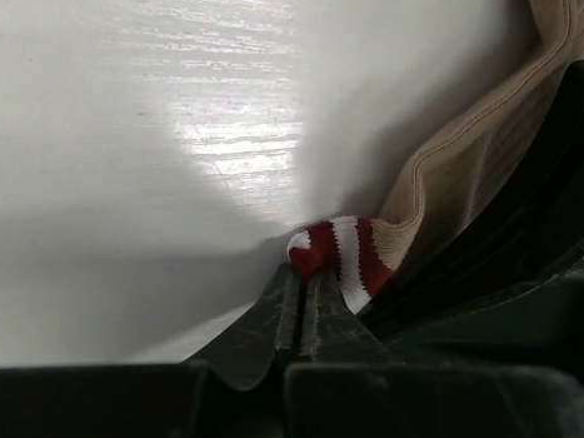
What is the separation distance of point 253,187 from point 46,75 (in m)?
0.054

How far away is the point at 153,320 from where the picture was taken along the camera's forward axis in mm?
135

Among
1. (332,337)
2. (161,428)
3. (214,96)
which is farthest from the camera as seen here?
(214,96)

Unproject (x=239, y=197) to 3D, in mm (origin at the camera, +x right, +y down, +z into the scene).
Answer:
(-14, -6, 132)

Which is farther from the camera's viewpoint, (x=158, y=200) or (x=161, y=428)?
(x=158, y=200)

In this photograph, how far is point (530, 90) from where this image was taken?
14.3 centimetres

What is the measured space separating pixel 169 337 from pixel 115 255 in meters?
0.031

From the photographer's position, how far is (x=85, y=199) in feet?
0.372

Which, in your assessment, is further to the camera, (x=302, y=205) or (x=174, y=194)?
(x=302, y=205)

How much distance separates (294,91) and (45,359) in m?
0.092

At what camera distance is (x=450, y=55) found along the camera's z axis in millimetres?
146

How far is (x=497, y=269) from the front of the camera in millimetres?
127

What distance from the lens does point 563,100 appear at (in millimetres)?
120

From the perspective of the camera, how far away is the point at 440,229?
0.161 meters

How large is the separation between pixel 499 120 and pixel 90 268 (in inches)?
4.82

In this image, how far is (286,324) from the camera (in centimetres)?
9.6

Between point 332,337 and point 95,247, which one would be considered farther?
point 95,247

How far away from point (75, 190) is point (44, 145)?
1.2 cm

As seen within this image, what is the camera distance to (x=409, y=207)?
14.7 centimetres

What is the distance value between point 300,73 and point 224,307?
0.070 m

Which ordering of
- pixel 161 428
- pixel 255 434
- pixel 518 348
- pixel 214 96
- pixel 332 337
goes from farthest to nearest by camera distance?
pixel 518 348, pixel 214 96, pixel 332 337, pixel 255 434, pixel 161 428

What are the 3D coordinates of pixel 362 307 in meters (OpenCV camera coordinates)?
(0.023, 0.028, 0.156)

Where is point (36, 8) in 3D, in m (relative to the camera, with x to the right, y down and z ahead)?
(-0.048, -0.039, 0.094)
